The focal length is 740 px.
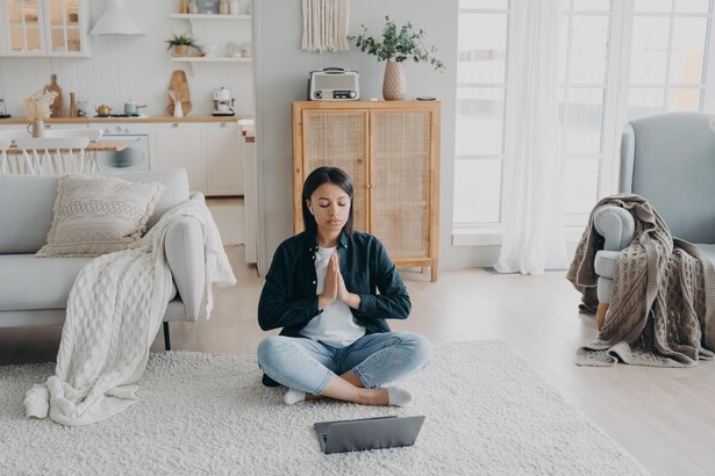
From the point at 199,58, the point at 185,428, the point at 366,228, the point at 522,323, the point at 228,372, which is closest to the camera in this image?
the point at 185,428

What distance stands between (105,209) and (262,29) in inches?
65.1

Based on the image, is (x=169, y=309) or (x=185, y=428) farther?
(x=169, y=309)

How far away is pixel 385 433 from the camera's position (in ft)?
7.18

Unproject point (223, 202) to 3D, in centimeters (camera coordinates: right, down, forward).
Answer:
(-134, -35, 736)

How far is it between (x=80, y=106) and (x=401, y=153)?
4421mm

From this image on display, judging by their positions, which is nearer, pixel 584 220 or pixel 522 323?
pixel 522 323

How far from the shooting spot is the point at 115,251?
3.10 metres

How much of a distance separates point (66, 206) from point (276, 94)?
1574 mm

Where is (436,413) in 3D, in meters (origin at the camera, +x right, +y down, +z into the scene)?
(0.27, 0.59, 2.48)

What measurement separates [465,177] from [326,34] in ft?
4.25

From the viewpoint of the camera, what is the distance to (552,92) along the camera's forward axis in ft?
14.6

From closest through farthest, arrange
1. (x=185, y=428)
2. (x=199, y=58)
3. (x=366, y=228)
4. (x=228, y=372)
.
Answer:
(x=185, y=428) → (x=228, y=372) → (x=366, y=228) → (x=199, y=58)

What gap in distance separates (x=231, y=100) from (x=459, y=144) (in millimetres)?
3602

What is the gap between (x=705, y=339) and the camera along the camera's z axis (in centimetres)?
315

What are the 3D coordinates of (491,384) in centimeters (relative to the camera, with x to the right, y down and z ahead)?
(50, 55, 275)

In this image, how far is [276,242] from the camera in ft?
14.9

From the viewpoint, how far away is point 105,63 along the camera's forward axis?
7487mm

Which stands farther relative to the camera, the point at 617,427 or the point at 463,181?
the point at 463,181

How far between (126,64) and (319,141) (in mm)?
4156

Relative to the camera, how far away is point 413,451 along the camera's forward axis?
2219 millimetres

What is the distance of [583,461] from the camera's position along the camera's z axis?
216cm

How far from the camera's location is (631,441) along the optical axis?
91.6 inches
